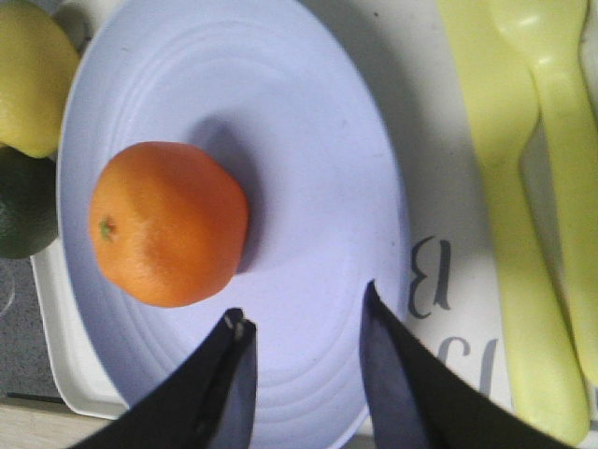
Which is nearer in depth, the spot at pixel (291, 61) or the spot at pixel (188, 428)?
The spot at pixel (188, 428), I think.
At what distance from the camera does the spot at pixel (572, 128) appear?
I'd estimate 13.6 centimetres.
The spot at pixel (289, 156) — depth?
Its depth is about 20.6 centimetres.
